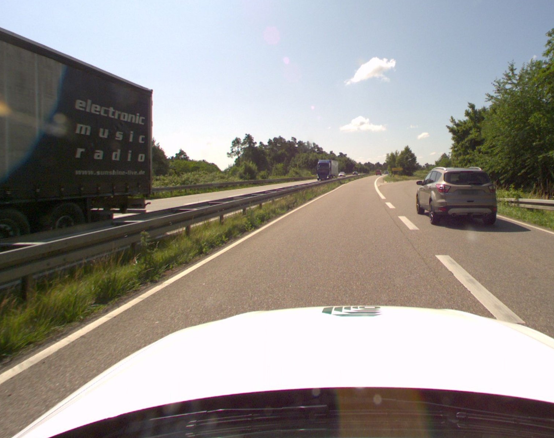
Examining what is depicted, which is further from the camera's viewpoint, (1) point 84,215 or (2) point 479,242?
(1) point 84,215

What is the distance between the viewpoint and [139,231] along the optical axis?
653 cm

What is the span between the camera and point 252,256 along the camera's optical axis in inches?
275

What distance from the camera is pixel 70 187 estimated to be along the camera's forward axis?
27.4 ft

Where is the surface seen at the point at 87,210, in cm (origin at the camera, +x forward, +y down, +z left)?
(916, -26, 413)

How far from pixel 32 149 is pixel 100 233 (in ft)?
7.37

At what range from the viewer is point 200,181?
112 feet

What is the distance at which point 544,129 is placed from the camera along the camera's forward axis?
21.0 m

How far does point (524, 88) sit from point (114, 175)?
2359 cm

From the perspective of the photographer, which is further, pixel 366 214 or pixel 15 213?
pixel 366 214

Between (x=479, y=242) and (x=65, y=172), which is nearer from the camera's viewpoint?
(x=479, y=242)

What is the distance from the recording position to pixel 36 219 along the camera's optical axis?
788cm

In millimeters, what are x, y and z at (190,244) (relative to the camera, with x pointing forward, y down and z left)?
(7907, 469, 1650)

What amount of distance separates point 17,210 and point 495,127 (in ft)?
76.7

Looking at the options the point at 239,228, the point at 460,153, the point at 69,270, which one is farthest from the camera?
the point at 460,153

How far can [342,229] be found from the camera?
32.1ft

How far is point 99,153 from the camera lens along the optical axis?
29.5ft

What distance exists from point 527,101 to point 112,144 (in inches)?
943

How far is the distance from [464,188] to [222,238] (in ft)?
19.9

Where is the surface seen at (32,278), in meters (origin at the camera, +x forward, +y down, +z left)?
(5.04, 0.64, 2.81)

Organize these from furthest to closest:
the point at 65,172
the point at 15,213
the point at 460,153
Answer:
the point at 460,153, the point at 65,172, the point at 15,213

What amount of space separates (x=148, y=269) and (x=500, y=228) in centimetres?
835

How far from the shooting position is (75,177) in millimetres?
8466
